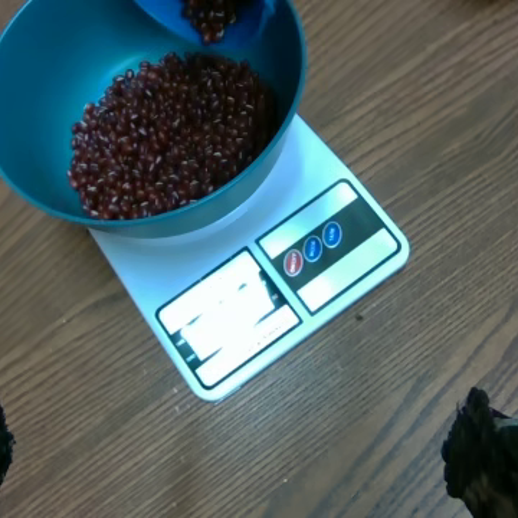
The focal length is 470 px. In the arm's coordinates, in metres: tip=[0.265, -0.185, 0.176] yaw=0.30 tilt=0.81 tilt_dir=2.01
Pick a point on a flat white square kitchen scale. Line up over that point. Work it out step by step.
Flat white square kitchen scale: pixel (251, 308)
Going straight down, the gripper lands at: (278, 429)
Gap right in the picture: about -0.013 m
Gap up in the picture: about 0.066 m
Picture right, in the arm's axes = (cos(yaw), sin(yaw)) = (cos(0.30), sin(0.30)) = (0.955, 0.296)
Picture up, in the arm's axes = (-sin(yaw), cos(yaw)) = (-0.296, 0.955)
Move = gap right * picture right + gap up * picture up = -0.013 * (0.955, 0.296) + 0.066 * (-0.296, 0.955) = (-0.032, 0.059) m
New position = tip + move = (0.265, -0.185) + (-0.032, 0.059) = (0.233, -0.126) m
Length of the move = sqrt((-0.032)^2 + 0.059^2) = 0.067 m
Already lined up (within 0.02 m)? 0.067 >= 0.02, so no
